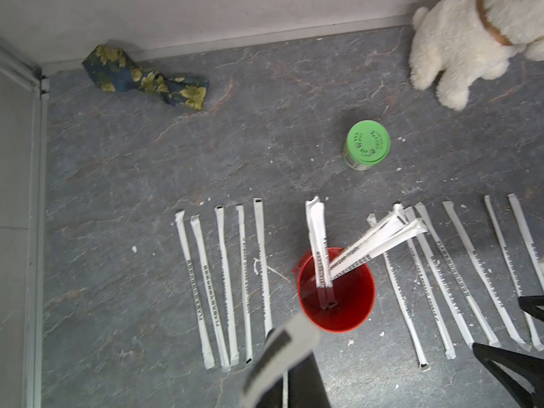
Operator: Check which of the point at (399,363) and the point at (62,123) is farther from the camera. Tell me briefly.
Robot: the point at (62,123)
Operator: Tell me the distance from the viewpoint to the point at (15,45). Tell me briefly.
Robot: Somewhere near 48.7 cm.
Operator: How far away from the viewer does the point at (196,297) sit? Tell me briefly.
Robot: 43.3 cm from the camera.
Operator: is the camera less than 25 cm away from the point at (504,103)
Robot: no
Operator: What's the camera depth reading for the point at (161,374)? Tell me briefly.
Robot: Close to 42.4 cm.
